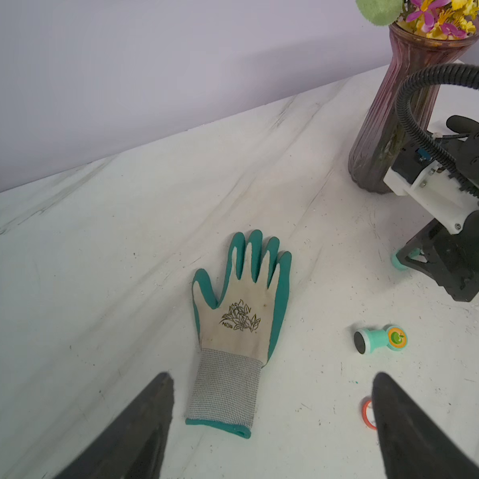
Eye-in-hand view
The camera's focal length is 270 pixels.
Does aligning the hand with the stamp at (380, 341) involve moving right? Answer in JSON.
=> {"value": true}
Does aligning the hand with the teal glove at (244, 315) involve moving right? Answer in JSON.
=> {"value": false}
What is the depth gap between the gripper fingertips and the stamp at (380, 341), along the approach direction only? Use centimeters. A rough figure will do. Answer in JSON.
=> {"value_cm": 17}
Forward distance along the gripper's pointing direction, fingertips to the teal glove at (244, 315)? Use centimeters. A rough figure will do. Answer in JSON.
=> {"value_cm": 19}
